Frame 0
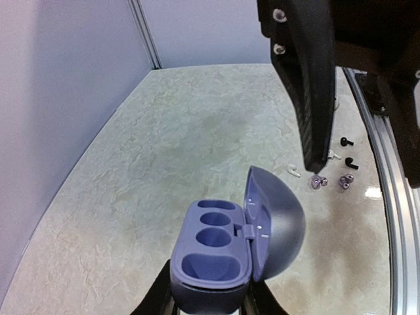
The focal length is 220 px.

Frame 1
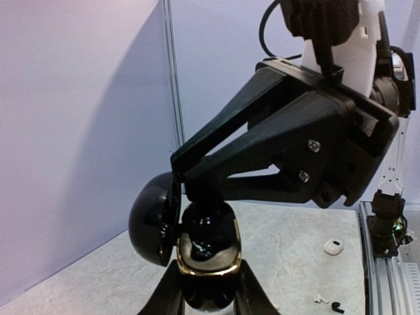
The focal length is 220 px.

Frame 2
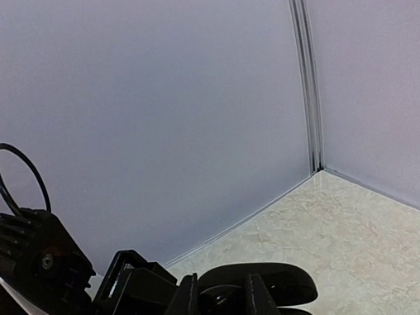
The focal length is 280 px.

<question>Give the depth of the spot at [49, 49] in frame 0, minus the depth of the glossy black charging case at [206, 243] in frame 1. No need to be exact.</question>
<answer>34 cm</answer>
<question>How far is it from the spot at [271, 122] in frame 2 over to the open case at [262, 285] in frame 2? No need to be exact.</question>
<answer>63 cm</answer>
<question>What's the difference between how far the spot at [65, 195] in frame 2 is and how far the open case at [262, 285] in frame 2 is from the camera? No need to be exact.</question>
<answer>39 cm</answer>
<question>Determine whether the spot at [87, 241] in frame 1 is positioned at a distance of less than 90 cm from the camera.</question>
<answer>Yes</answer>
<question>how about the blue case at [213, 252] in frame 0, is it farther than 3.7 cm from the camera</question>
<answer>Yes</answer>
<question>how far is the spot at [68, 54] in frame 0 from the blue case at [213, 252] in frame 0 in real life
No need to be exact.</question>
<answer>64 cm</answer>
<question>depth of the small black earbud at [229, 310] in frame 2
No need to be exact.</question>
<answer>9 cm</answer>
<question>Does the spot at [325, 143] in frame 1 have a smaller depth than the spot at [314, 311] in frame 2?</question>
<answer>Yes</answer>
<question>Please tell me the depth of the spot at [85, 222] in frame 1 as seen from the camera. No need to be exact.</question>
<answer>58 cm</answer>
